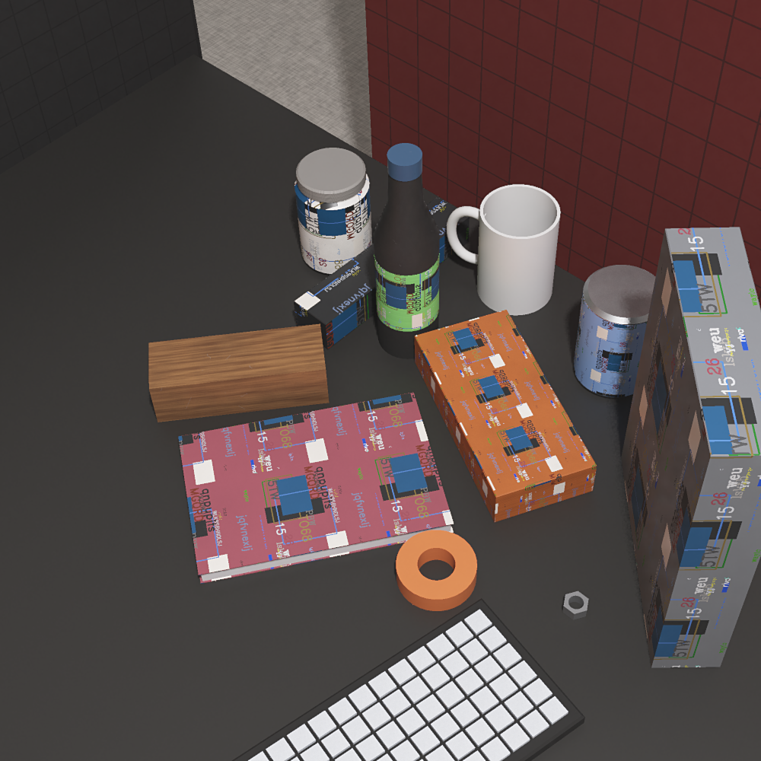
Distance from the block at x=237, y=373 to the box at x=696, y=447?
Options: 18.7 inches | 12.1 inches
18.7 inches
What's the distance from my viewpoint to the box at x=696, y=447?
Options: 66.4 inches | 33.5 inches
33.5 inches
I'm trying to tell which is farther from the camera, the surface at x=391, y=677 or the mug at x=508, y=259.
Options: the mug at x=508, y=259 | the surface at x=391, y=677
the mug at x=508, y=259
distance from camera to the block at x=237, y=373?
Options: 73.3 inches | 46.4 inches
46.4 inches
